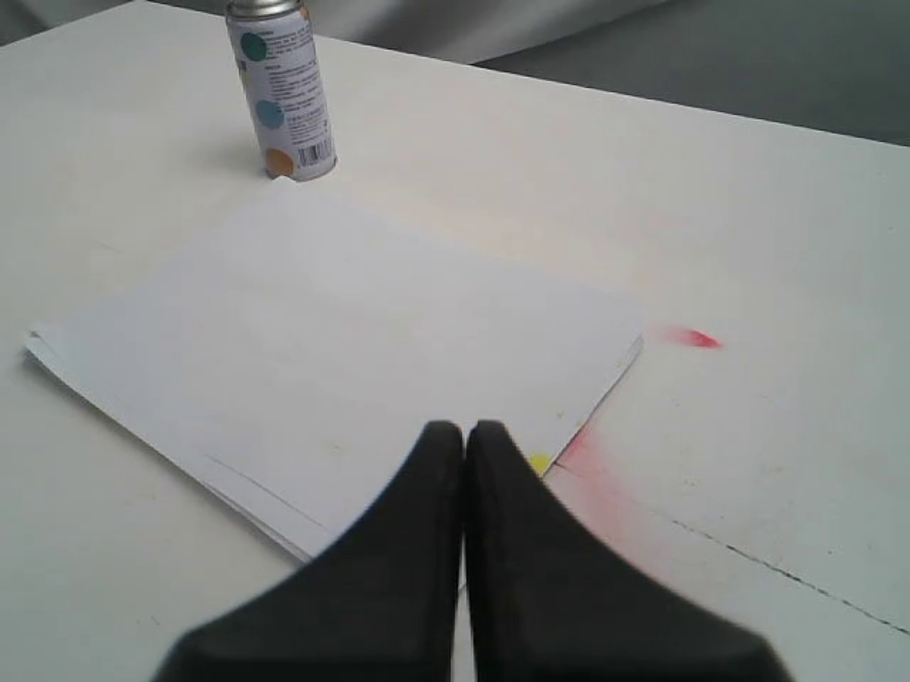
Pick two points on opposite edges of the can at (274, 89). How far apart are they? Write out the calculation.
Real span ≈ 5.7 cm
Edges: (246, 95), (320, 80)
Apparent span = √((320 − 246)² + (95 − 80)²) = 76 px
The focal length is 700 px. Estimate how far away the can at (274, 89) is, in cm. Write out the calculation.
Distance = focal length × real span / apparent span = 700 × 5.7 / 76 = 52.5 cm
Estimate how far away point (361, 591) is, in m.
0.066
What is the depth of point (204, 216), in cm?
54.1
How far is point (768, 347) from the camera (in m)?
0.392
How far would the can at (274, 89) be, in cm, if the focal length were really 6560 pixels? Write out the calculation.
Distance = focal length × real span / apparent span = 6560 × 5.7 / 76 = 492.0 cm
